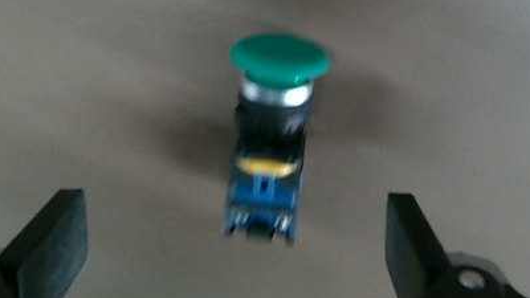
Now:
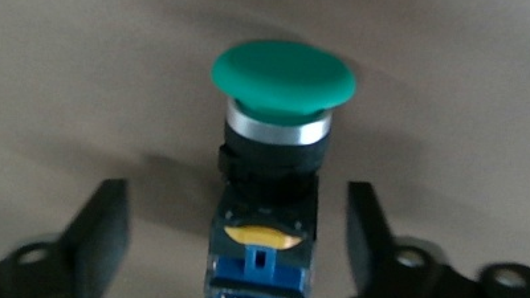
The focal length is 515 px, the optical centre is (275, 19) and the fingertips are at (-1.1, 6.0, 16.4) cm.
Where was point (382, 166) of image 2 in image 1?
[356, 111]
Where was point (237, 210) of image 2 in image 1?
[247, 150]
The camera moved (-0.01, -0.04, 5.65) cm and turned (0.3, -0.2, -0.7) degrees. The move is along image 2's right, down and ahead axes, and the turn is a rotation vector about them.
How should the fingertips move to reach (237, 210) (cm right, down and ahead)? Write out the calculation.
In image 1: (247, 150)
Lens distortion: small
With the camera's turn undone = (247, 150) rotated by (-0.3, 0.2, 0.7) degrees = (247, 153)
Disparity in y = 153 - 210 = -57 px
Pixels from centre = 153 - 19 = 134 px
Depth = (focal length × move down - pixels from centre × move ahead) / disparity = (515 × (-0.04) - 134 × 5.65) / (-57) = (-20.6 - 757.1) / (-57) = -777.7 / (-57) = 13.6 cm
Right of the camera = (x - centre x) × depth / focal length = (237 - 275) × 13.6 / 515 = -1.0 cm
Down from the camera = (y - centre y) × depth / focal length = (210 - 19) × 13.6 / 515 = 5.0 cm
From the fingertips = (right, down, depth) - fingertips = (-1.0, 5.0, 13.6) - (-1.1, 6.0, 16.4) = (0.1, -1.0, -2.8) cm
Would the fingertips close on that exact spot? maybe
